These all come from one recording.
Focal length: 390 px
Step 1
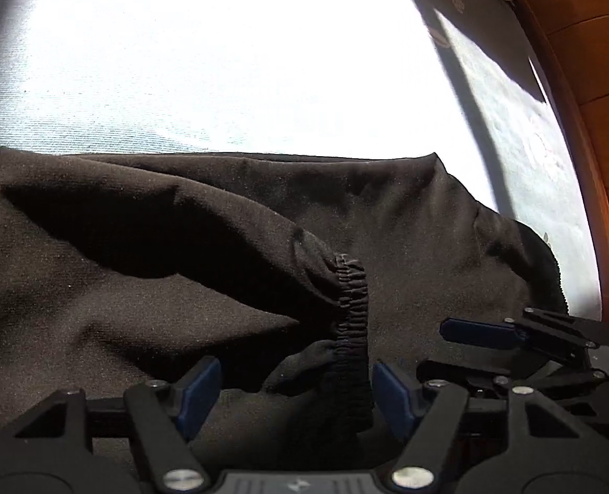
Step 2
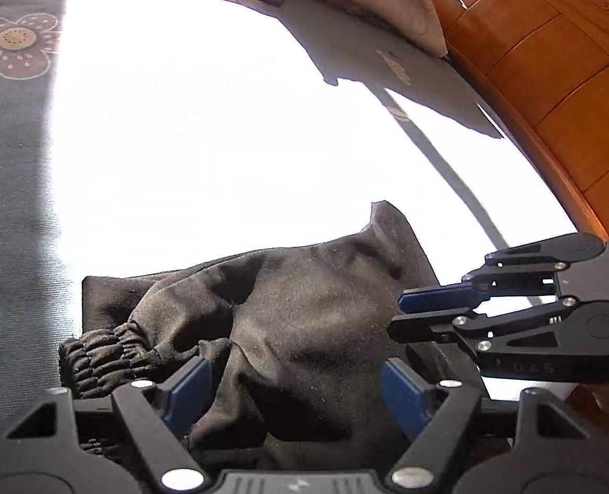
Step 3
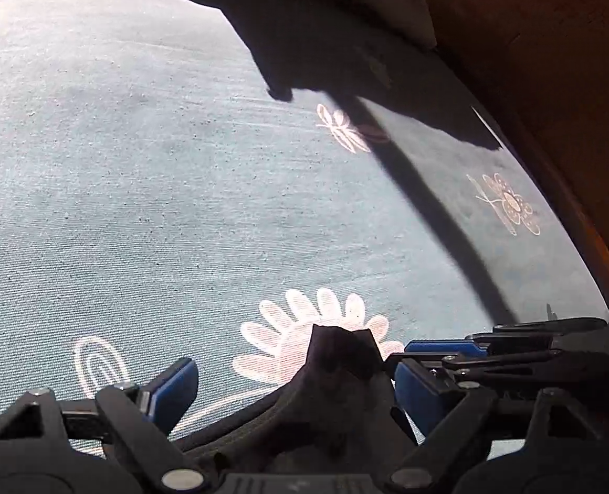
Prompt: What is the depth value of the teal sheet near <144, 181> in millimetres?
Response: 248 mm

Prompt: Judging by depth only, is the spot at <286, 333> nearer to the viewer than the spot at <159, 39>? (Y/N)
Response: Y

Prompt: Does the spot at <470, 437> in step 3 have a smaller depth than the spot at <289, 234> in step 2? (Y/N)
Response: Y

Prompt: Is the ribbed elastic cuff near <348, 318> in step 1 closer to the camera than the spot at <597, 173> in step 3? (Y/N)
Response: Y

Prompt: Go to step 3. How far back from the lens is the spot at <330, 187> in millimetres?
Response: 358 mm

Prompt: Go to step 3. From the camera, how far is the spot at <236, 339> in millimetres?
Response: 221 mm

